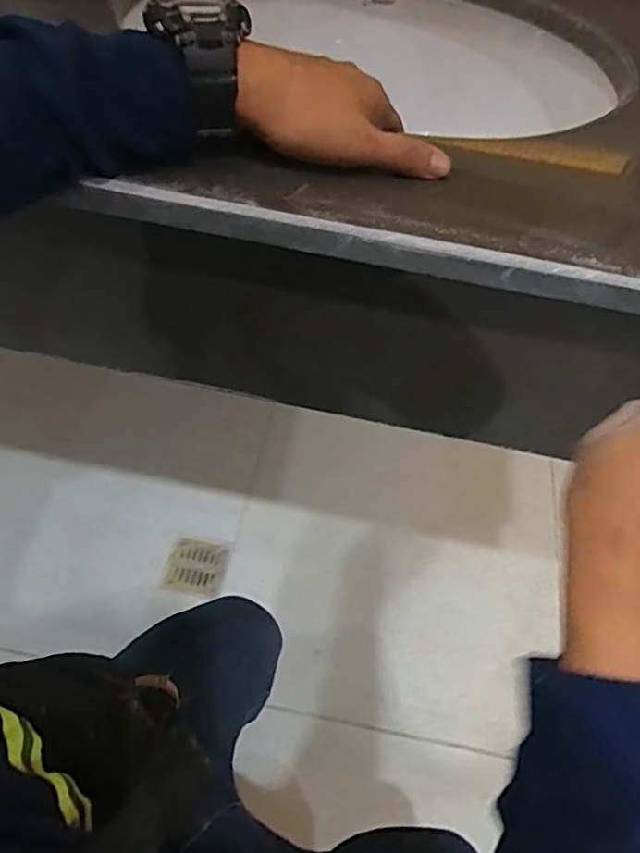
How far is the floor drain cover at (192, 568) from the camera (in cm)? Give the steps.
Opposite edges: (166, 561), (226, 574)
Physical size ≈ 11.0 cm
Size in pixels = √((226 - 166)² + (574 - 561)²) = 61 px
Focal length ≈ 580 px
Depth = focal length × physical size / size in pixels = 580 × 11.0 / 61 = 104.6 cm
